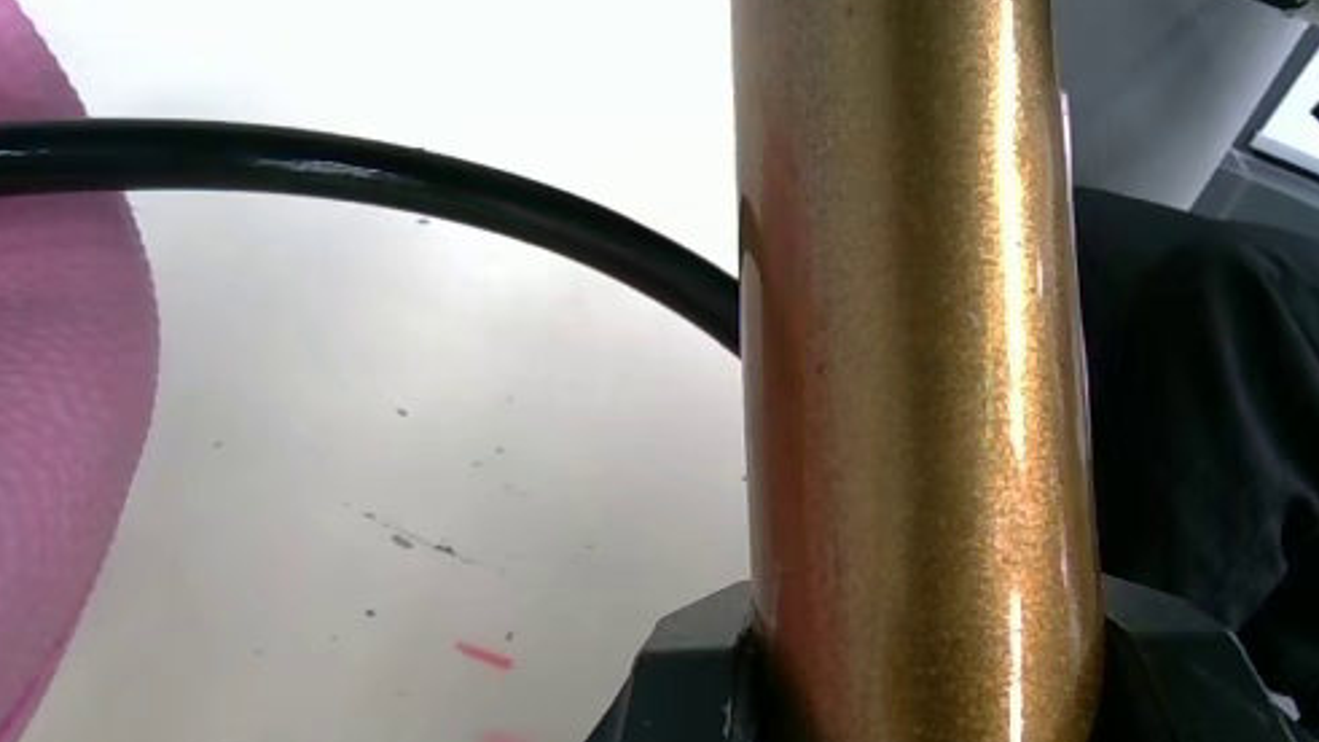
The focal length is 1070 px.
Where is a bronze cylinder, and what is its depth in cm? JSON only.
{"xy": [909, 307], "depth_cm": 7.0}
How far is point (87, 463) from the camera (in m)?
0.12
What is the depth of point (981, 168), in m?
0.07
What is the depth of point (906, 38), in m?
0.07
